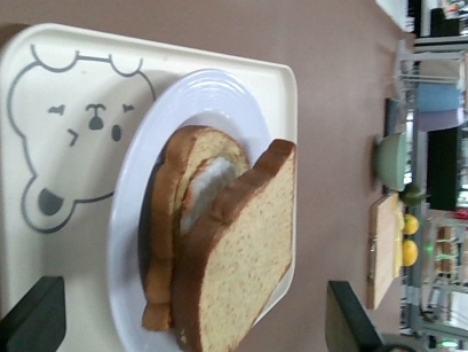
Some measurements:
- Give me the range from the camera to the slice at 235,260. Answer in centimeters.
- About 27.0cm.
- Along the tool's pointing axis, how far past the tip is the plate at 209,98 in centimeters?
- About 17.2cm.
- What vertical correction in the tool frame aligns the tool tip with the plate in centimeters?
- Up 7.4cm.
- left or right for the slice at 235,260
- Right.
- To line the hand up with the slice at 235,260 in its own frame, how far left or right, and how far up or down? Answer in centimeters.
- Right 1.7cm, then down 2.4cm.
